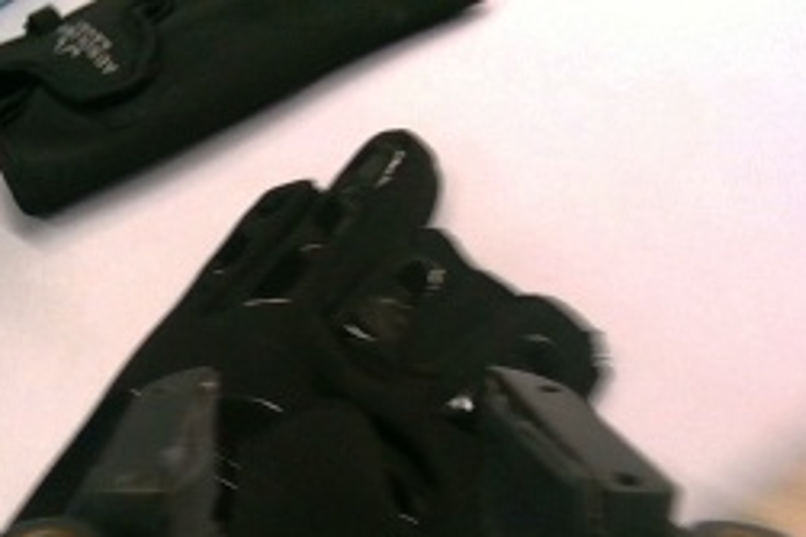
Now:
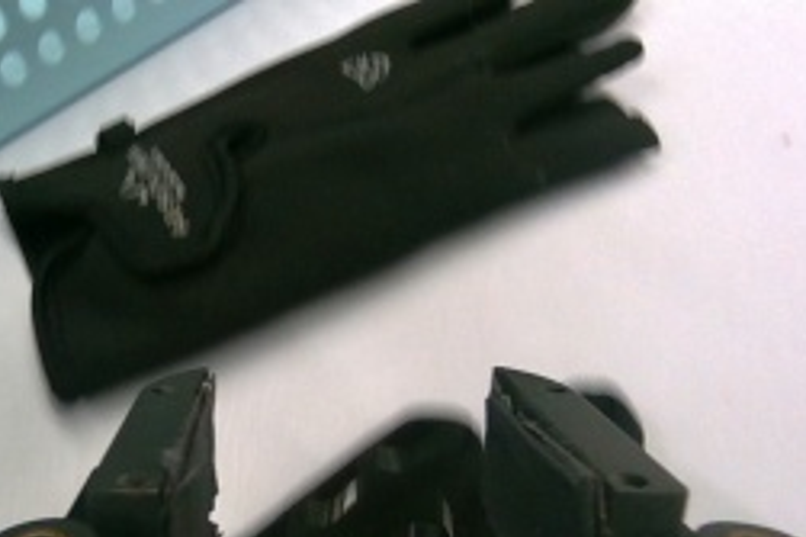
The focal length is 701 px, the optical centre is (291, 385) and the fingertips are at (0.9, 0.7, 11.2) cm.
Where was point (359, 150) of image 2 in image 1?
[253, 5]
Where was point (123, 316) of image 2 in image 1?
[70, 139]
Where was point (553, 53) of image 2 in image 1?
out of view
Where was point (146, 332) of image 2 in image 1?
[91, 149]
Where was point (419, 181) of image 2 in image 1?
[304, 24]
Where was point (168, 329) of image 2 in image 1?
[112, 147]
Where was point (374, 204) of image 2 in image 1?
[269, 41]
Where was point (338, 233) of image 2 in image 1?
[242, 64]
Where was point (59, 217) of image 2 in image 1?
[4, 75]
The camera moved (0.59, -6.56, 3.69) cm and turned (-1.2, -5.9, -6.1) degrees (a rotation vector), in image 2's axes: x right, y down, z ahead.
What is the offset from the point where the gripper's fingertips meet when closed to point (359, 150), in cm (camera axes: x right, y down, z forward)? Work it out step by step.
Match in image 1: (253, 5)
Lens distortion: small
Without the rotation = (253, 5) rotated by (1.2, 5.9, 6.1) degrees = (367, -13)
Parallax in y = -13 - 150 = -163 px
Pixels from centre = -13 - 385 = -398 px
Depth = (focal length * move down - pixels from centre * move ahead) / parallax = (701 * (-6.56) - (-398) * 3.69) / (-163) = (-4598.56 - (-1468.62)) / (-163) = -3129.94 / (-163) = 19.2 cm
Right of the camera = (x - centre x) * depth / focal length = (359 - 291) * 19.2 / 701 = 1.9 cm
Down from the camera = (y - centre y) * depth / focal length = (150 - 385) * 19.2 / 701 = -6.4 cm
Offset = (right, down, depth) - fingertips = (1.9, -6.4, 19.2) - (0.9, 0.7, 11.2) = (1.0, -7.1, 8.0) cm
Would closing now pinch that exact spot? no
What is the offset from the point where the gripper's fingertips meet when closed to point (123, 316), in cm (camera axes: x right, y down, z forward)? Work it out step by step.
Match in image 1: (70, 139)
Lens distortion: small
Without the rotation = (70, 139) rotated by (1.2, 5.9, 6.1) degrees = (173, 111)
Parallax in y = 111 - 316 = -205 px
Pixels from centre = 111 - 385 = -274 px
Depth = (focal length * move down - pixels from centre * move ahead) / parallax = (701 * (-6.56) - (-274) * 3.69) / (-205) = (-4598.56 - (-1011.06)) / (-205) = -3587.5 / (-205) = 17.5 cm
Right of the camera = (x - centre x) * depth / focal length = (123 - 291) * 17.5 / 701 = -4.2 cm
Down from the camera = (y - centre y) * depth / focal length = (316 - 385) * 17.5 / 701 = -1.7 cm
Offset = (right, down, depth) - fingertips = (-4.2, -1.7, 17.5) - (0.9, 0.7, 11.2) = (-5.1, -2.4, 6.3) cm
Would closing now pinch that exact spot? no
